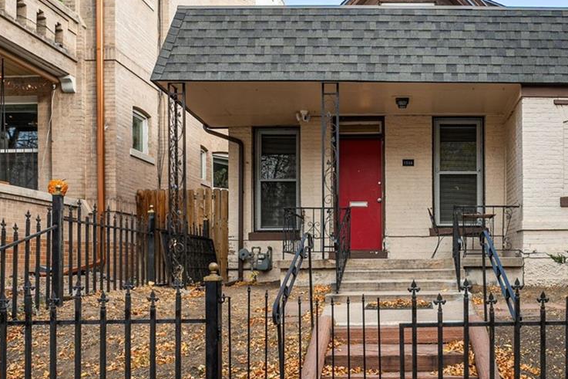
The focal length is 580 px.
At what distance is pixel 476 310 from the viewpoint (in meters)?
7.12

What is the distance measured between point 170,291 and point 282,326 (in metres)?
5.16

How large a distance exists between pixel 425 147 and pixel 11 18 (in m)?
8.01

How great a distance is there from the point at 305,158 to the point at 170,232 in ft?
11.4

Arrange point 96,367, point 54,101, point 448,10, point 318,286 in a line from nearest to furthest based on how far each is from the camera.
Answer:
point 96,367
point 318,286
point 448,10
point 54,101

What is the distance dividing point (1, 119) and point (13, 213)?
3.41m

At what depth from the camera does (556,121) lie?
1013cm

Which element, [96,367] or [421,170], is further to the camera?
[421,170]

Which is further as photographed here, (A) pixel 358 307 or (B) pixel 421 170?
(B) pixel 421 170

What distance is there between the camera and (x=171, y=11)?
1776 centimetres

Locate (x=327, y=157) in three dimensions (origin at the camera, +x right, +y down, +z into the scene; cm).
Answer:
(98, -65, 1242)

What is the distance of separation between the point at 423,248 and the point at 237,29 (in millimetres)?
5470

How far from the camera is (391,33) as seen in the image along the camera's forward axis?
11.1m

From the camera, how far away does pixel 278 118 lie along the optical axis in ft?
42.1

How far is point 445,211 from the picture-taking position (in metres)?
12.0

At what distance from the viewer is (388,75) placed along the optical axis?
10.4m

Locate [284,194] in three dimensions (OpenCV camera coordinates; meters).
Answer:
(0.08, 0.13, 13.00)

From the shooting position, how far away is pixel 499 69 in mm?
10226

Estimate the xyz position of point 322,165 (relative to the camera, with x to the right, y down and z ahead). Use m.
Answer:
(0.75, -0.41, 10.82)

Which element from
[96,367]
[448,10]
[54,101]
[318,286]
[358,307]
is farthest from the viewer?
[54,101]

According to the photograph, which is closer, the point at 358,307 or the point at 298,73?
the point at 358,307

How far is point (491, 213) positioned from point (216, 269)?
879 cm

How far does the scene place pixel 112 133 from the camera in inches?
571
